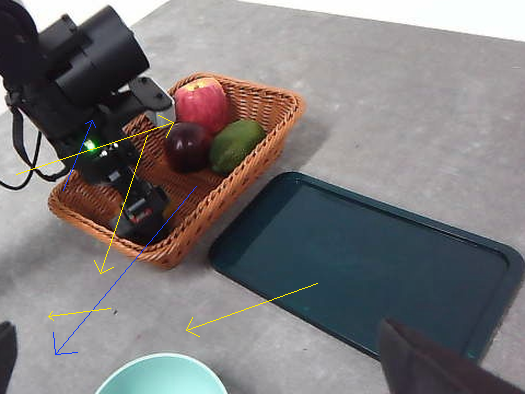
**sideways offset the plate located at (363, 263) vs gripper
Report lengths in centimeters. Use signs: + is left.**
-16.3

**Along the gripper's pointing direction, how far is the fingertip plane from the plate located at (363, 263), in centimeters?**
33.1

